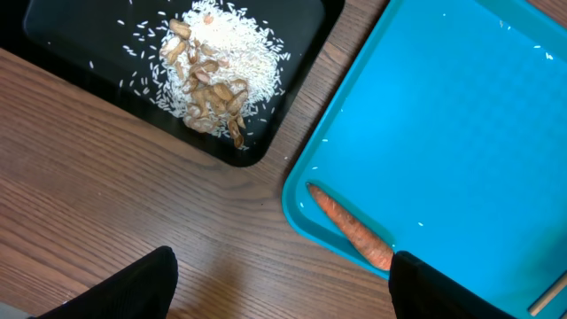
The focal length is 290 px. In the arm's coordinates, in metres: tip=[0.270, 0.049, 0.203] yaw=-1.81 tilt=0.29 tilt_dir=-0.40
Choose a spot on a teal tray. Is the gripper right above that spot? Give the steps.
Teal tray: at (436, 151)
Spot straight below the gripper: (274, 158)
Error right in the picture ≈ 0.172 m
Error up in the picture ≈ 0.010 m
Picture right, in the arm's axes = (cos(yaw), sin(yaw)) = (cos(-1.81), sin(-1.81)) = (-0.237, -0.972)
Picture up, in the arm's axes = (-sin(yaw), cos(yaw)) = (0.972, -0.237)
Move = error right × picture right + error up × picture up = 0.172 × (-0.237, -0.972) + 0.010 × (0.972, -0.237) = (-0.031, -0.170) m
Goal = tip + move = (0.270, 0.049) + (-0.031, -0.170) = (0.239, -0.121) m
Distance to move = √((-0.031)² + (-0.170)²) = 0.173 m
Lined up (within 0.02 m)? 0.173 ≥ 0.02, so no
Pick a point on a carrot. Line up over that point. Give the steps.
Carrot: at (373, 248)
Spot straight below the gripper: (274, 158)
Error right in the picture ≈ 0.102 m
Error up in the picture ≈ -0.089 m
Picture right, in the arm's axes = (cos(yaw), sin(yaw)) = (cos(-1.81), sin(-1.81)) = (-0.237, -0.972)
Picture up, in the arm's axes = (-sin(yaw), cos(yaw)) = (0.972, -0.237)
Move = error right × picture right + error up × picture up = 0.102 × (-0.237, -0.972) + (-0.089) × (0.972, -0.237) = (-0.111, -0.078) m
Goal = tip + move = (0.270, 0.049) + (-0.111, -0.078) = (0.159, -0.029) m
Distance to move = √((-0.111)² + (-0.078)²) = 0.136 m
Lined up before moving (within 0.02 m)? 0.136 ≥ 0.02, so no
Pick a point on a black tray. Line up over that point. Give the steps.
Black tray: at (64, 34)
Spot straight below the gripper: (274, 158)
Error right in the picture ≈ -0.199 m
Error up in the picture ≈ 0.120 m
Picture right, in the arm's axes = (cos(yaw), sin(yaw)) = (cos(-1.81), sin(-1.81)) = (-0.237, -0.972)
Picture up, in the arm's axes = (-sin(yaw), cos(yaw)) = (0.972, -0.237)
Move = error right × picture right + error up × picture up = -0.199 × (-0.237, -0.972) + 0.120 × (0.972, -0.237) = (0.164, 0.165) m
Goal = tip + move = (0.270, 0.049) + (0.164, 0.165) = (0.434, 0.214) m
Distance to move = √(0.164² + 0.165²) = 0.233 m
Lined up before moving (within 0.02 m)? 0.233 ≥ 0.02, so no
